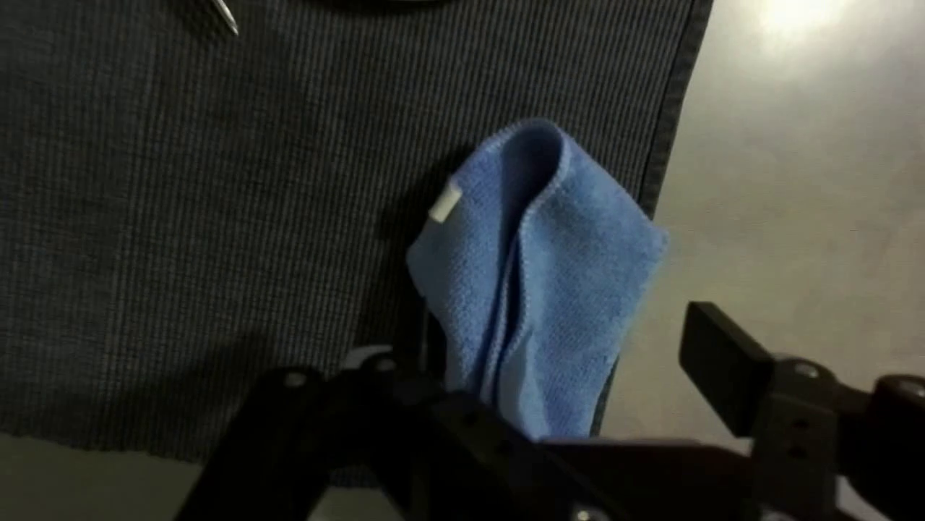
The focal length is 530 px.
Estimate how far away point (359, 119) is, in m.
0.21
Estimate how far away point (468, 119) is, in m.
0.21
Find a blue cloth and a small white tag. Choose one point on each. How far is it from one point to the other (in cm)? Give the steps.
Blue cloth: at (535, 265), depth ≈ 19.5 cm
Small white tag: at (451, 194), depth ≈ 19.1 cm
Difference in the image plane ≈ 4.0 cm
Depth difference = 19.5 - 19.1 = 0.4 cm
Distance = sqrt(difference in the image plane^2 + depth difference^2) = sqrt(4.0^2 + 0.4^2) = 4.0 cm
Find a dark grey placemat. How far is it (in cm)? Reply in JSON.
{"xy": [226, 163], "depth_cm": 20.4}
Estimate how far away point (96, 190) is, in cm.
20.2
